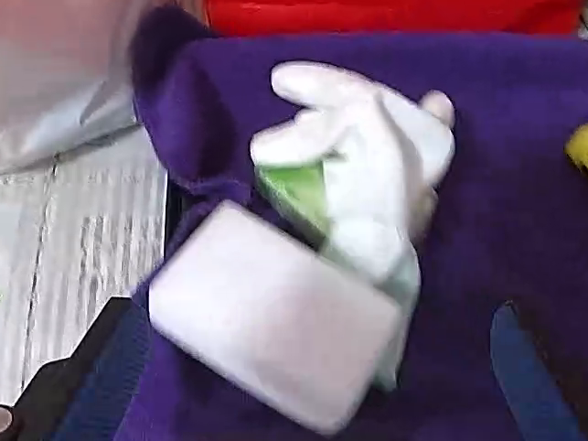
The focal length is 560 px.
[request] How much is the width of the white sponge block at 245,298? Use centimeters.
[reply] Around 5.5 centimeters, I'd say.
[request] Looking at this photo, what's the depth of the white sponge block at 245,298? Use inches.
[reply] Its depth is about 7.4 inches.
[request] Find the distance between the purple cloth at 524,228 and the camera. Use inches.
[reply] Estimated at 10.9 inches.
